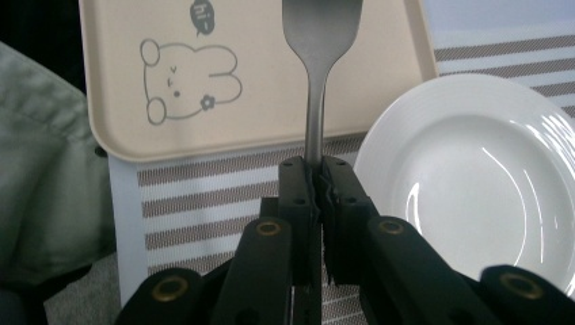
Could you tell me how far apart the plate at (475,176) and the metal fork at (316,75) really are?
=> 8 inches
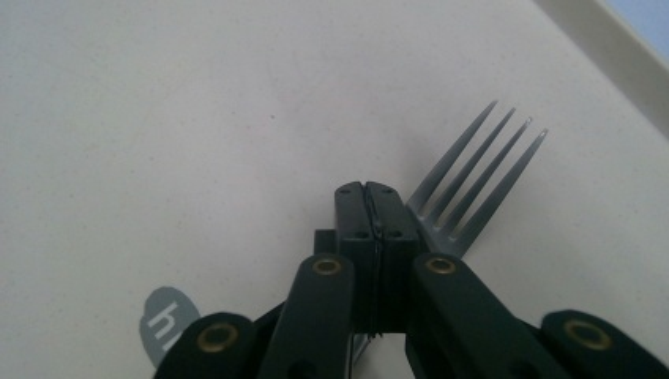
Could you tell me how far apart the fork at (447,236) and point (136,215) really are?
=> 4 inches
